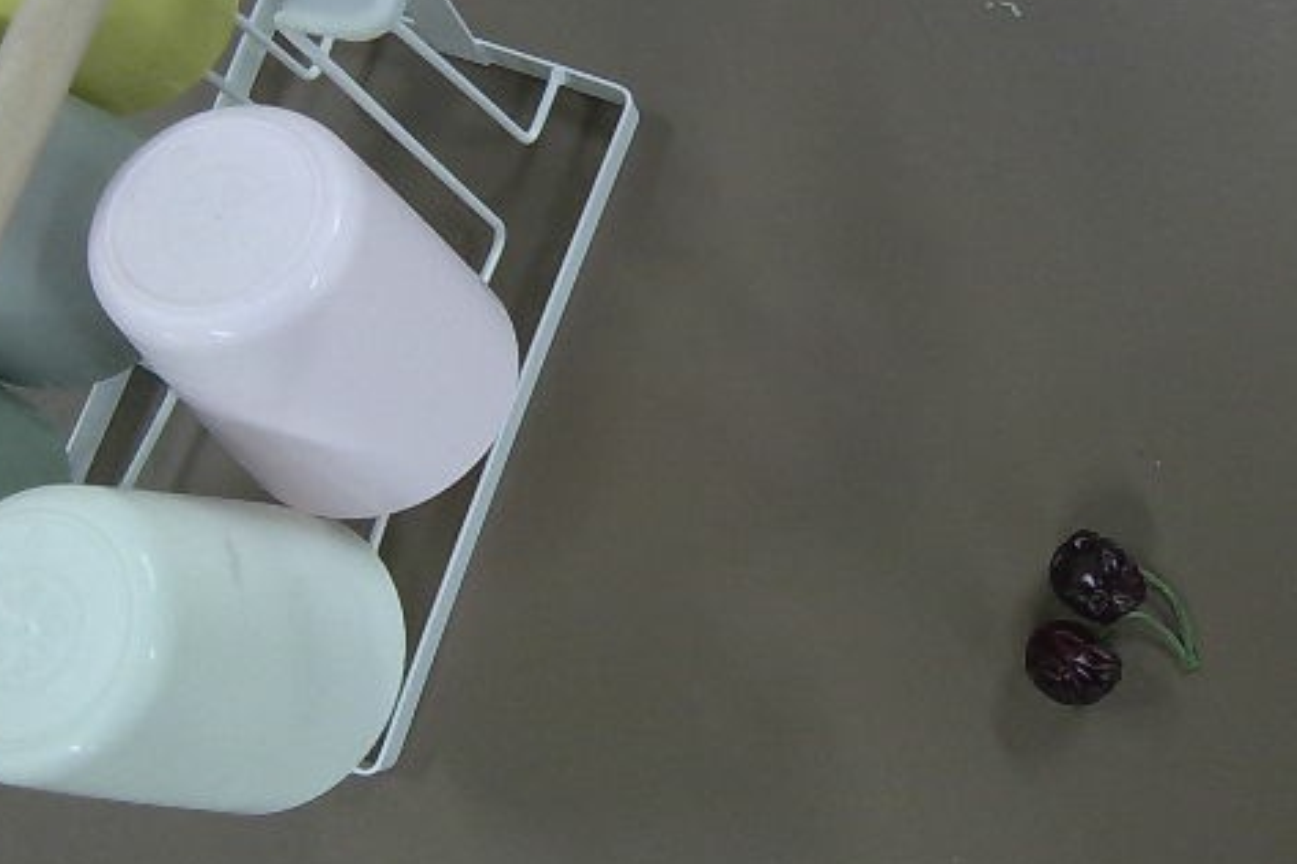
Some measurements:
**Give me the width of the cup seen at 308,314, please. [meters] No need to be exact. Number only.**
0.06

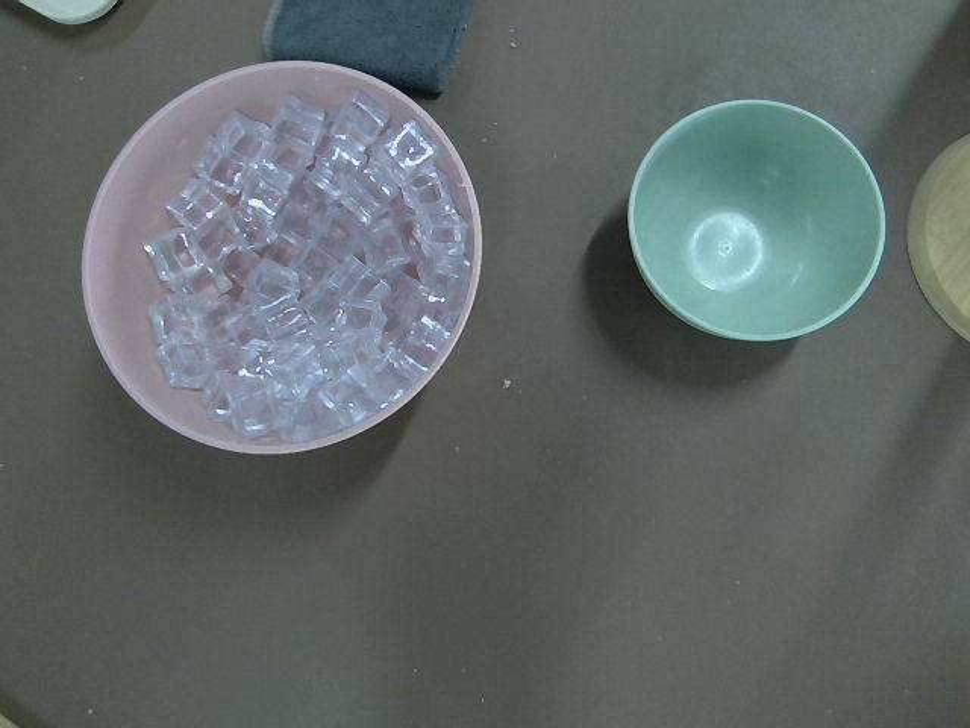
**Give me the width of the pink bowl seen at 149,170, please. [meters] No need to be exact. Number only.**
0.20

